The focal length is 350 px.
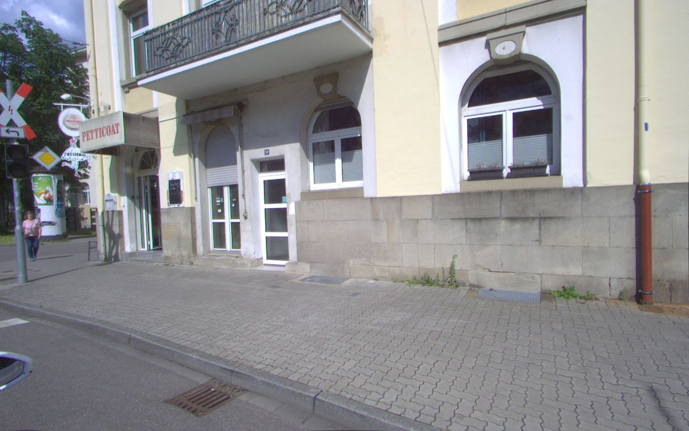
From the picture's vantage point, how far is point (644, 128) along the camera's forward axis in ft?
15.3

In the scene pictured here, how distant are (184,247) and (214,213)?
3.73 feet

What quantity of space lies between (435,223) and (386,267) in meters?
1.21

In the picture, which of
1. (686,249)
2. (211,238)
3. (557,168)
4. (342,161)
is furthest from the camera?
(211,238)

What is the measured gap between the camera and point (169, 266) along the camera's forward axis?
29.7 ft

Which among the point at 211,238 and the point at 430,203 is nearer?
the point at 430,203

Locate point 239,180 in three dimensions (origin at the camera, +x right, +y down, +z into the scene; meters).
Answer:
(-2.53, -0.96, 8.42)

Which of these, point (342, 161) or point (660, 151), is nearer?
point (660, 151)

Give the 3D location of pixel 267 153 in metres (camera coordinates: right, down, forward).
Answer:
(-1.74, -1.50, 7.95)

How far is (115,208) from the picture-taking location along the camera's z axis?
35.1 ft

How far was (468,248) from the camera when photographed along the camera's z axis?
5814 millimetres

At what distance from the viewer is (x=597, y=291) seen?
5.01 metres

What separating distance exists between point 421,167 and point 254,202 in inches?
163

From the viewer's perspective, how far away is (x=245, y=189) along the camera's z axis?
834 cm

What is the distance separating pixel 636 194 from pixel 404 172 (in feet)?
10.9

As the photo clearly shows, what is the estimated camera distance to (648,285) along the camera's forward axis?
4.64 m

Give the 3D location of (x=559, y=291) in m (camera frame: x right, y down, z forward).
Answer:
(3.19, 0.98, 5.24)

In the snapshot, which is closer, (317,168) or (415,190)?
(415,190)

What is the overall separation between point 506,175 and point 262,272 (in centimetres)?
526

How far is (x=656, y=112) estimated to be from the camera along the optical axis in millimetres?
4679

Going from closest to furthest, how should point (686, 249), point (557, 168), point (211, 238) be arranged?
1. point (686, 249)
2. point (557, 168)
3. point (211, 238)

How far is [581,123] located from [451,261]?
274 centimetres

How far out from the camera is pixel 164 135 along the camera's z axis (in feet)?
31.4
